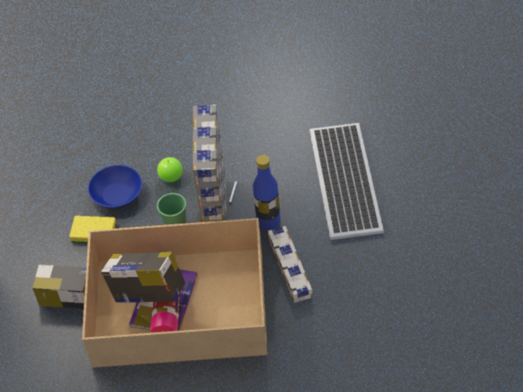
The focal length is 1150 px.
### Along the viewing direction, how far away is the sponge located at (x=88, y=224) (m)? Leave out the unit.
2.85

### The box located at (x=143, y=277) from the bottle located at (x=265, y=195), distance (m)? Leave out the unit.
0.36

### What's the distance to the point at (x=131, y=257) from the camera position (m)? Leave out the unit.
2.62

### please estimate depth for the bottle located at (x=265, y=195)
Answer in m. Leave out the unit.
2.73

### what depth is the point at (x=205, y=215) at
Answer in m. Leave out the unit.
2.73

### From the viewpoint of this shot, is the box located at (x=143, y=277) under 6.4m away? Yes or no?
Yes

